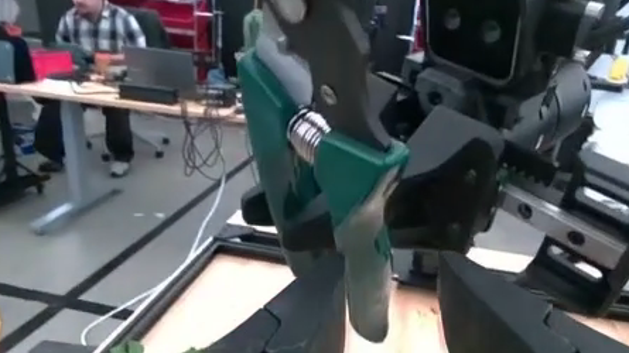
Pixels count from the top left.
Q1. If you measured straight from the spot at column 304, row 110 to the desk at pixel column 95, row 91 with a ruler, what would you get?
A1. 256.1 centimetres

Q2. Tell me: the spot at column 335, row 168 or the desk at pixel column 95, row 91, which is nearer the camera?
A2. the spot at column 335, row 168

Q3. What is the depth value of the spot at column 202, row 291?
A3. 70.4 centimetres

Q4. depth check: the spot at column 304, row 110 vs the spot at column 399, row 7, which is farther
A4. the spot at column 399, row 7

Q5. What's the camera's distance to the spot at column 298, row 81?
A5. 11.2 centimetres

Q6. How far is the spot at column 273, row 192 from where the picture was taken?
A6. 13.9 centimetres

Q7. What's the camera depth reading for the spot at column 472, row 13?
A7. 17.4 centimetres

